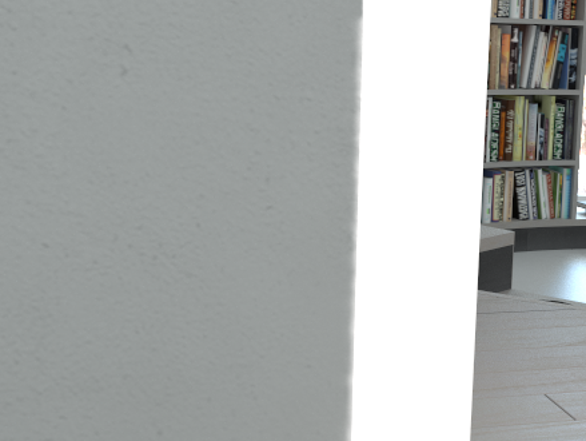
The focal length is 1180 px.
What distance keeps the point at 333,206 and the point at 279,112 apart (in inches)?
5.1

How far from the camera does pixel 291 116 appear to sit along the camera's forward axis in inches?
55.1

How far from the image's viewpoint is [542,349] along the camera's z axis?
226cm

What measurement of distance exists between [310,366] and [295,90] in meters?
0.34

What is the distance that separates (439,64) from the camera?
1.42 meters

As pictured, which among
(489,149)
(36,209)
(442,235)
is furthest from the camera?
(489,149)

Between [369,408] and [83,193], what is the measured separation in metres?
0.44

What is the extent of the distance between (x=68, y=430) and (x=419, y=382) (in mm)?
427

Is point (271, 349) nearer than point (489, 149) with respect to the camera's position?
Yes

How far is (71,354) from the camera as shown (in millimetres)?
1403

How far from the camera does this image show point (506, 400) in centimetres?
196

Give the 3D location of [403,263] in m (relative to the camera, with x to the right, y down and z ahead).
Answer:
(0.14, 0.05, 1.46)

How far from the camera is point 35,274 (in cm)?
138

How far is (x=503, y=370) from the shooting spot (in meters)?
2.12

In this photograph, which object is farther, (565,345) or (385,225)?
(565,345)

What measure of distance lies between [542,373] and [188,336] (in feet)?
2.95

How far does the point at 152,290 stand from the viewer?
141 cm

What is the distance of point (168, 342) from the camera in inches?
56.0

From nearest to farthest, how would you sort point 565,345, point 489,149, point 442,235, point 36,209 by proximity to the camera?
1. point 36,209
2. point 442,235
3. point 565,345
4. point 489,149

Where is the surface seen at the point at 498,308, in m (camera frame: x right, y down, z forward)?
(0.45, 0.19, 2.56)

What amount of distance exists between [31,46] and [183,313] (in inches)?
13.7

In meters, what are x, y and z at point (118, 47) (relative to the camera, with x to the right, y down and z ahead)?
(-0.19, -0.19, 1.35)

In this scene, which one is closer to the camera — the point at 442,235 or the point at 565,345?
the point at 442,235
